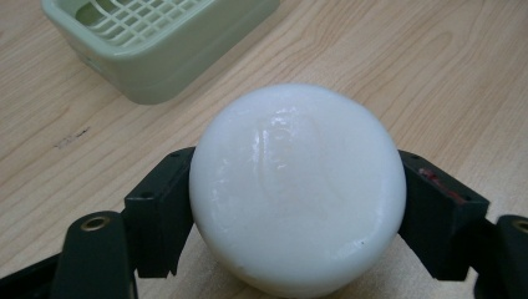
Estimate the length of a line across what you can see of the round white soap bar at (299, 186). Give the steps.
Physical size ≈ 6.0 cm
Opposite edges: (209, 247), (385, 129)
Size in the image = sqrt((385 - 209)^2 + (247 - 129)^2) = 212 px
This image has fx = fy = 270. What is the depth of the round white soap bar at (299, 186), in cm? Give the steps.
Distance from the camera = focal length * physical size / size in the image = 270 * 6.0 / 212 = 7.6 cm
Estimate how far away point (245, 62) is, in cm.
15.7
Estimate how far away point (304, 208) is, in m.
0.069
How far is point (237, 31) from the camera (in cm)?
15.9
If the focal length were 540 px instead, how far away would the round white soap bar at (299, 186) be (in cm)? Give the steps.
Distance from the camera = focal length * physical size / size in the image = 540 * 6.0 / 212 = 15.3 cm
